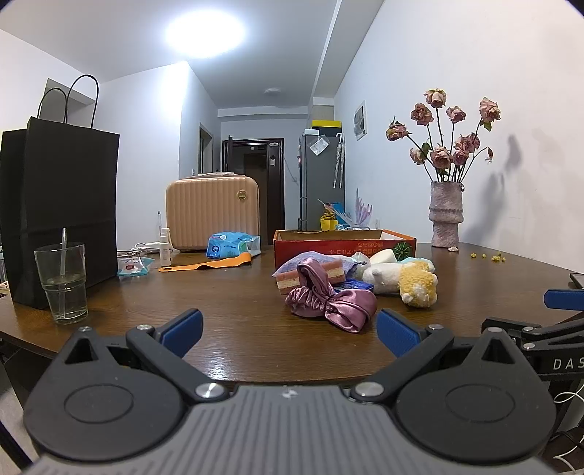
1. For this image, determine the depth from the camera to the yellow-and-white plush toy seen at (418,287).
35.0 centimetres
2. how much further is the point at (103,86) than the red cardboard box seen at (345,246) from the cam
199.7 centimetres
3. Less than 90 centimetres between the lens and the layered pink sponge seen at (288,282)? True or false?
True
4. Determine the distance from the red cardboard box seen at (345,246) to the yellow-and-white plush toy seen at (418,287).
24.5 centimetres
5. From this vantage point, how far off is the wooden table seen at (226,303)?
40.8 centimetres
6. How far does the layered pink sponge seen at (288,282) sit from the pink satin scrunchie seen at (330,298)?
7.6 centimetres
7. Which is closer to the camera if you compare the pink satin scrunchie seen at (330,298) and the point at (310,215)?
The pink satin scrunchie seen at (330,298)
